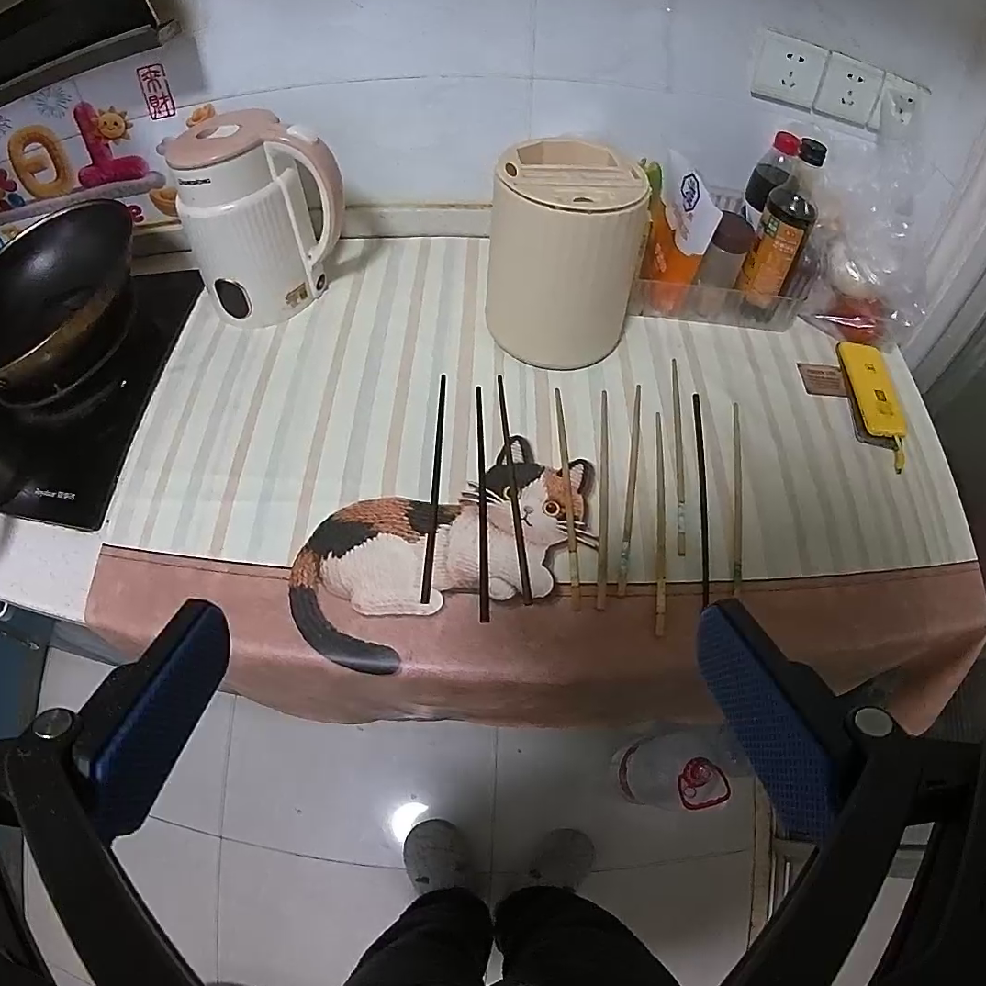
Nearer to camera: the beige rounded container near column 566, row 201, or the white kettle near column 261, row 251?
The nearer to the camera, of the beige rounded container near column 566, row 201 and the white kettle near column 261, row 251, is the beige rounded container.
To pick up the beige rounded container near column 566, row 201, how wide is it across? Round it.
For the beige rounded container near column 566, row 201, the width is 0.14 meters.
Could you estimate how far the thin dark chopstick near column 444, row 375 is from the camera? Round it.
The range from the camera to the thin dark chopstick near column 444, row 375 is 0.60 meters.
